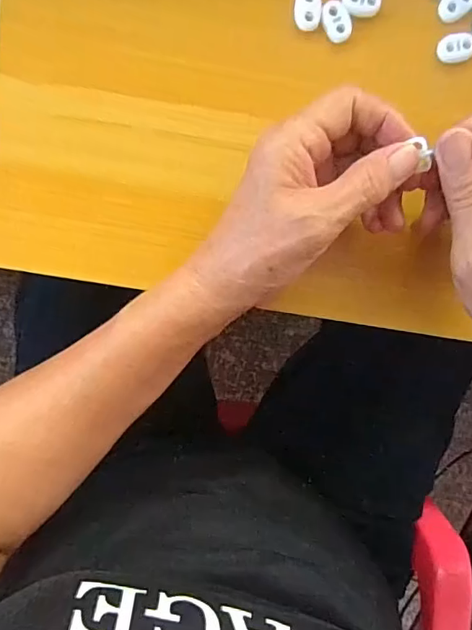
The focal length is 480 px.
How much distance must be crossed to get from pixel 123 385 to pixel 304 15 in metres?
0.24

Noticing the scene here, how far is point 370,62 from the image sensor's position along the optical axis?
0.30 metres

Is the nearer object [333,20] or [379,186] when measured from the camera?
[379,186]

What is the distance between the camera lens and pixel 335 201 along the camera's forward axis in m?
0.23

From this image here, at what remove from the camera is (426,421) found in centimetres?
44.4

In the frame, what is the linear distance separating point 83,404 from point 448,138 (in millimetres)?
231

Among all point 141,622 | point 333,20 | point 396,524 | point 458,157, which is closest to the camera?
point 141,622

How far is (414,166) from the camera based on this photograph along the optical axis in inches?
9.79

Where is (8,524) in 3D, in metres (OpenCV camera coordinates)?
(-0.132, 0.122, 0.278)

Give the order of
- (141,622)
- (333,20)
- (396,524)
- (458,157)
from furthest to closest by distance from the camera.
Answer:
(396,524), (333,20), (458,157), (141,622)

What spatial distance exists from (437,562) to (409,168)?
13.48 inches

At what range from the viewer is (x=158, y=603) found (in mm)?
189

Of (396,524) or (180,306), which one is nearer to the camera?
(180,306)

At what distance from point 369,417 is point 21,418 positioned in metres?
0.31

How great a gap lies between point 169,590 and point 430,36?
0.33m

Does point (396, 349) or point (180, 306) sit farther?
point (396, 349)

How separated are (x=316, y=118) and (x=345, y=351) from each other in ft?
0.87

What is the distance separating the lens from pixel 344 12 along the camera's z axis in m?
0.29

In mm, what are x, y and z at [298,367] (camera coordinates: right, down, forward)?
(61, 52, 471)

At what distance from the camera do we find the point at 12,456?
0.863 ft

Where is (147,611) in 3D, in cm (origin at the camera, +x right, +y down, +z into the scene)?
(-3.5, 11.6, 18.4)

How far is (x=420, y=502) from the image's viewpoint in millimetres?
440

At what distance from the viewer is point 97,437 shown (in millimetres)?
287
